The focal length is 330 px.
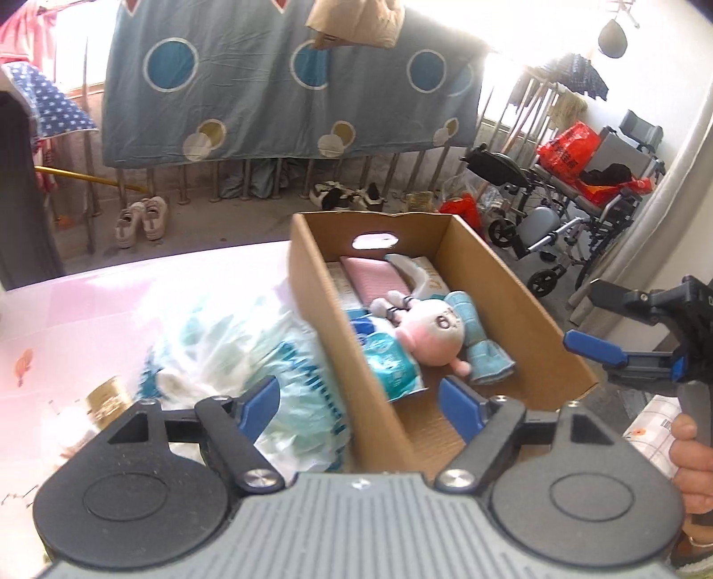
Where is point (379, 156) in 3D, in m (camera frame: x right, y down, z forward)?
(0.099, -0.750, 1.582)

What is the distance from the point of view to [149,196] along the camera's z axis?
4.073 ft

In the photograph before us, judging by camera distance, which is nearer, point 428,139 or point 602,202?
point 602,202

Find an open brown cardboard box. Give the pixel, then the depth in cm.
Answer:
[499,285], 48.4 cm

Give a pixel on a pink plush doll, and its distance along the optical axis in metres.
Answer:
(430, 334), 0.409 metres

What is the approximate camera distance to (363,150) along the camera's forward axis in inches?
57.33

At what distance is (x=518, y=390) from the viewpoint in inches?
17.40

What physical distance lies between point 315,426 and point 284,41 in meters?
1.34

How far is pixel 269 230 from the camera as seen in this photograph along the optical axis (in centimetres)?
134.1

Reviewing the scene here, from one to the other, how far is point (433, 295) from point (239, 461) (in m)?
0.47

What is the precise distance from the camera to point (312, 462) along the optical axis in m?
0.27

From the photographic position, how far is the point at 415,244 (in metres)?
0.58

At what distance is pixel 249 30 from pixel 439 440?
54.84 inches

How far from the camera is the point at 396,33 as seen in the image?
0.85m

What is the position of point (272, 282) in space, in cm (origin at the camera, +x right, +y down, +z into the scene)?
(-13.6, -3.4, 50.9)

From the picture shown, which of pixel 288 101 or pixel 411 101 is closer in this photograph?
pixel 288 101

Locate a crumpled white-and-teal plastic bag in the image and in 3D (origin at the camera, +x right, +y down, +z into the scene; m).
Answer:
(250,348), at (-0.101, 0.041, 0.295)

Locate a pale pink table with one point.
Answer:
(112,303)

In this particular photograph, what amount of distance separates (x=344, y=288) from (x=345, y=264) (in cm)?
4.8

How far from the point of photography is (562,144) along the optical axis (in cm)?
123.9

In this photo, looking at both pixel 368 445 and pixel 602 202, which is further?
pixel 602 202

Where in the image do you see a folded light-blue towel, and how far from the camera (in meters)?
[484,352], 0.449 meters
